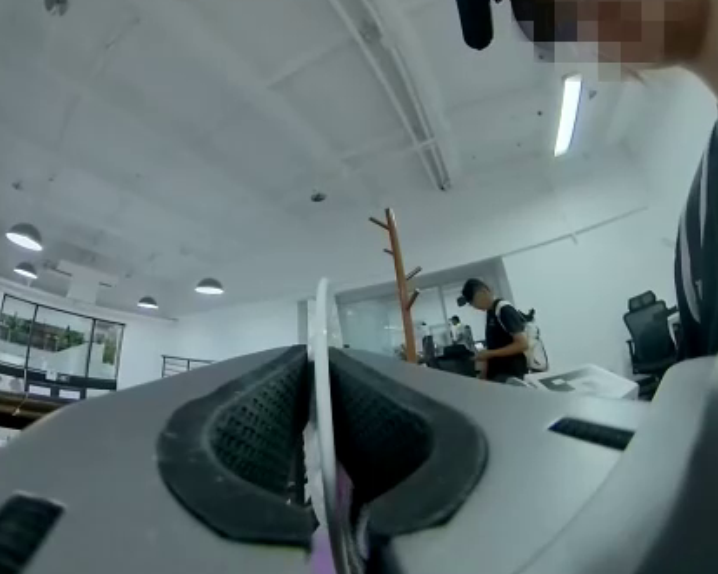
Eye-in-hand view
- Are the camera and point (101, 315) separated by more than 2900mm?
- yep
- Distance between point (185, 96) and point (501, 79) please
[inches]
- 136.6in
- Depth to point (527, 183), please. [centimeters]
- 349.3cm
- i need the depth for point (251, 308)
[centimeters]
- 528.3cm
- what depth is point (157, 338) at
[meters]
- 6.068m
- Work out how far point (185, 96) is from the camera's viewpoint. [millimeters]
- 1881mm
